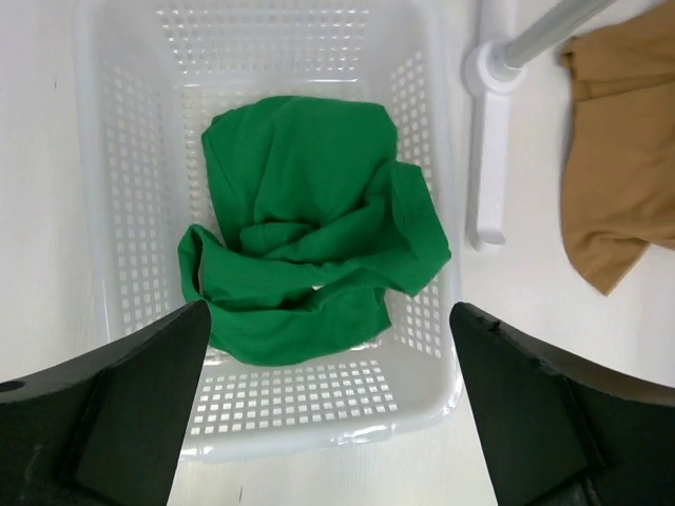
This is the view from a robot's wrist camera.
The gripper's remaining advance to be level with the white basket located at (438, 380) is 5.7 cm.
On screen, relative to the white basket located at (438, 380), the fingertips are higher.
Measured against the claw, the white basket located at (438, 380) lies right.
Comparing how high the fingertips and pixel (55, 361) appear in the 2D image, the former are higher.
